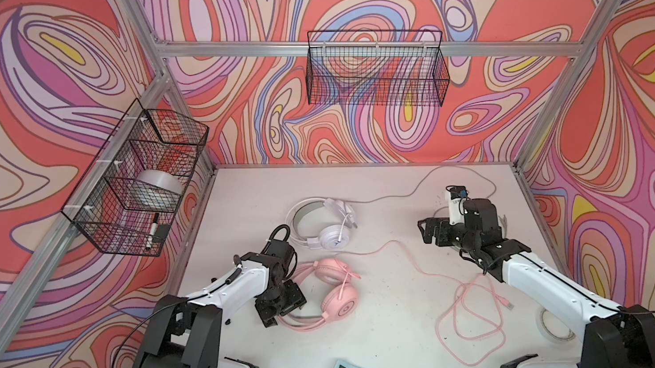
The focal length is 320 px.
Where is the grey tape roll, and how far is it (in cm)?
(163, 191), 71.5 cm
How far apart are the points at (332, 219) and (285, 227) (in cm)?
26.9
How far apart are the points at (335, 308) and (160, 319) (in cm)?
43.3
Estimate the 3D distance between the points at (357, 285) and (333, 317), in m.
0.15
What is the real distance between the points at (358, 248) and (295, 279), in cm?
21.9
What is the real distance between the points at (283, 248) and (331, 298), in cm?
18.0
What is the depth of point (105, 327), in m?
0.73
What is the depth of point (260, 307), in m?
0.79
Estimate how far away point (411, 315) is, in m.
0.88
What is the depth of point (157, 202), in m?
0.75
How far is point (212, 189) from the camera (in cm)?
116.6
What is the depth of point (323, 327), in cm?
83.9
